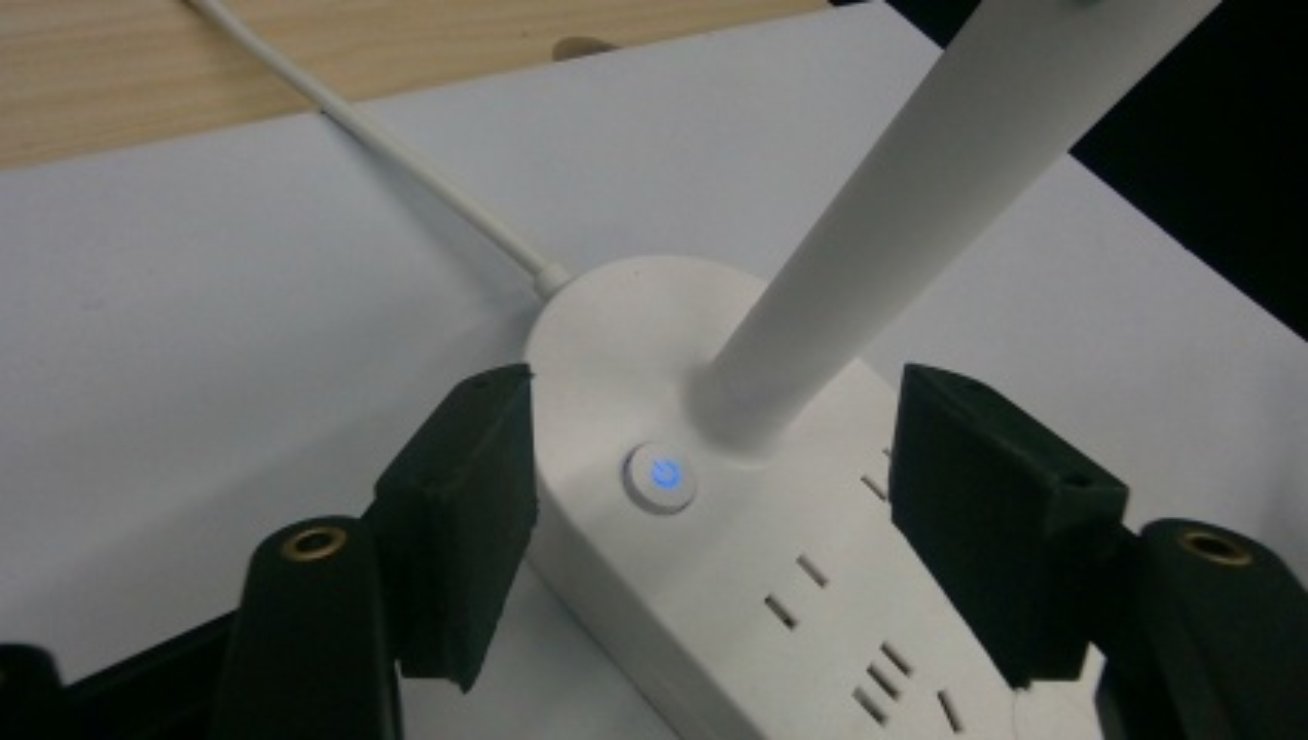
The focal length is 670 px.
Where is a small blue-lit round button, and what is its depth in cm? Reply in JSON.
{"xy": [661, 476], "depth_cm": 14.0}
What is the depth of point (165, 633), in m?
0.12
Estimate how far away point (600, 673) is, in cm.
14.5
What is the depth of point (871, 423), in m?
0.17
